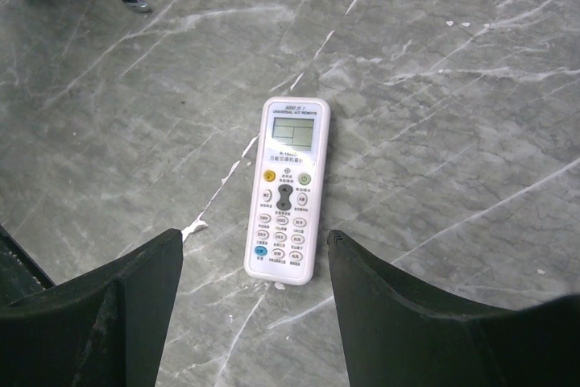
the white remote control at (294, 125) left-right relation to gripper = right
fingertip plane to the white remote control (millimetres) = 114
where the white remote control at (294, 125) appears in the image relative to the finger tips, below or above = above
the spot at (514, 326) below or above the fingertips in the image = below
